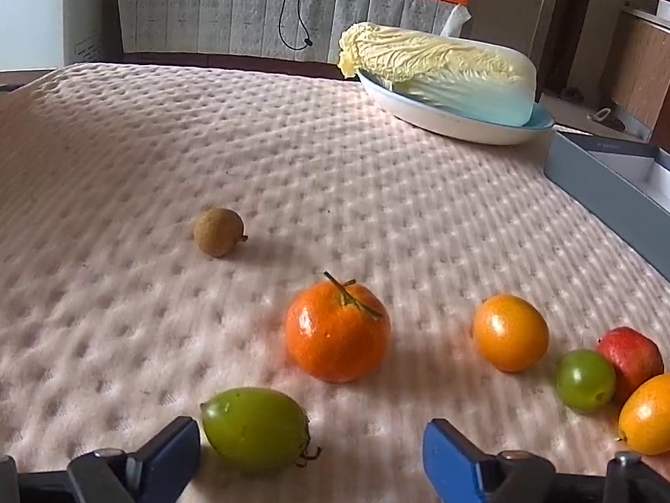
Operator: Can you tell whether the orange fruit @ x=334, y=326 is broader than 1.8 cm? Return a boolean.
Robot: true
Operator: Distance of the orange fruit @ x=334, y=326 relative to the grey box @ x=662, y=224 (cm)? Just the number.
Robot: 27.1
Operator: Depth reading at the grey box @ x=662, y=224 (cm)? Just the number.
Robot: 29.5
